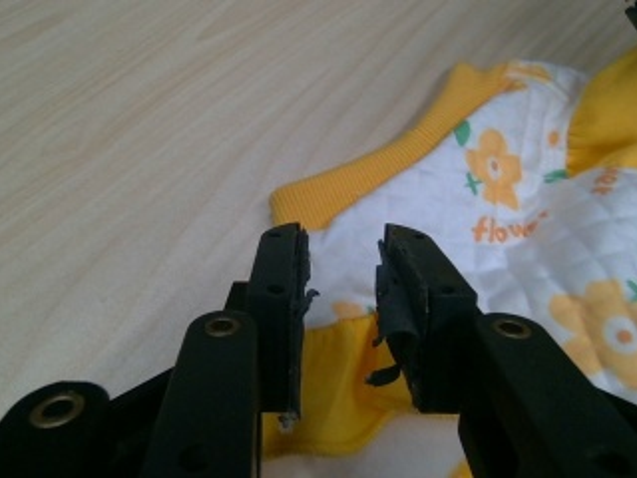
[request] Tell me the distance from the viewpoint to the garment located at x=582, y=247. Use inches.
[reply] Approximately 5.1 inches.
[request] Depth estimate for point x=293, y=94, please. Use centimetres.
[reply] It's 19.0 centimetres away.
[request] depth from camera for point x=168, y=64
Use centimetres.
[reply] Its depth is about 19.2 centimetres.
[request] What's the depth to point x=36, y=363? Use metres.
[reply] It's roughly 0.140 metres from the lens.
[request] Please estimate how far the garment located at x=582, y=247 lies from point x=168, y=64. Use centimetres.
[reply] roughly 17.8 centimetres
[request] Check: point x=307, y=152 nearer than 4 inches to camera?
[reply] no
